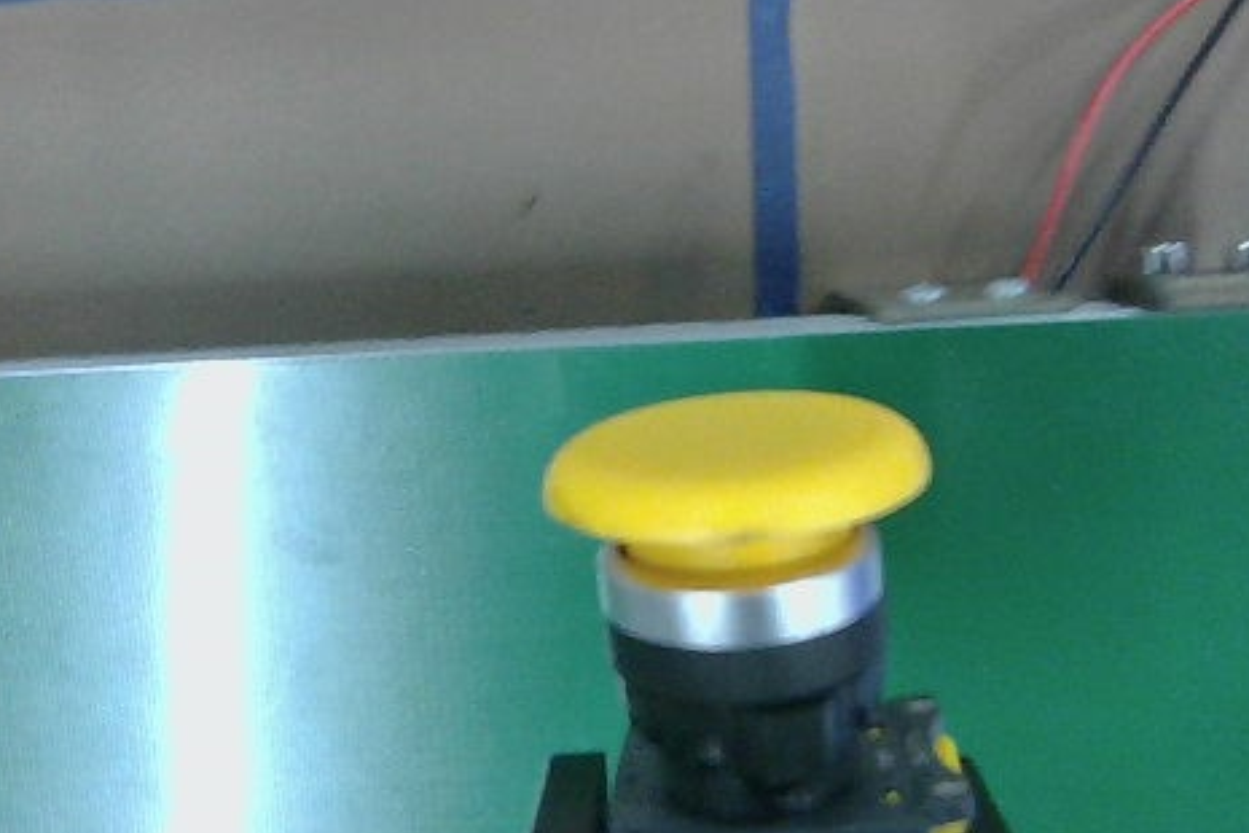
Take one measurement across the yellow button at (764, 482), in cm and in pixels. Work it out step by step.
True size ~ 4.1 cm
Edge pixels: (547, 507), (927, 465)
Size in the image = sqrt((927 - 547)**2 + (507 - 465)**2) = 382 px
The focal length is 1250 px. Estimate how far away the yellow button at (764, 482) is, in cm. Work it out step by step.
Distance from the camera = focal length * true size / size in the image = 1250 * 4.1 / 382 = 13.4 cm
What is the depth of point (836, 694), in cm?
13.0
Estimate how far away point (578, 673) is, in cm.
22.3
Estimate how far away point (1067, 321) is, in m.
0.209
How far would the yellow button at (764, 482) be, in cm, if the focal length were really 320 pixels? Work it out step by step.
Distance from the camera = focal length * true size / size in the image = 320 * 4.1 / 382 = 3.4 cm
